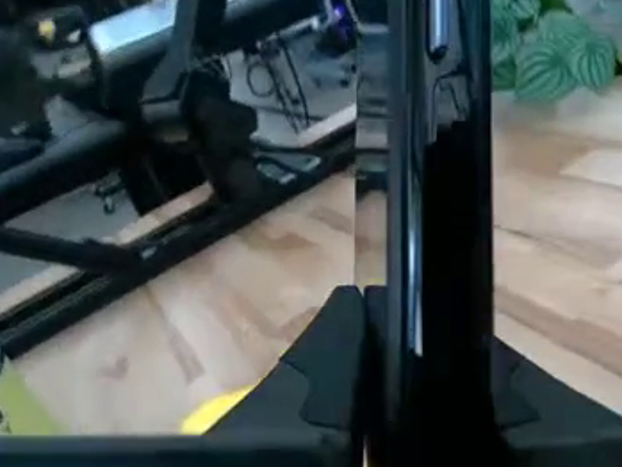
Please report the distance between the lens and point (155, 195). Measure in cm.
89.1
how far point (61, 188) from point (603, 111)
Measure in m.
0.688
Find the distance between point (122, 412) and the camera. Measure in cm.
40.9
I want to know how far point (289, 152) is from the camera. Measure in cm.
67.8
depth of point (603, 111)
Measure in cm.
52.3
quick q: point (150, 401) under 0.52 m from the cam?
Yes
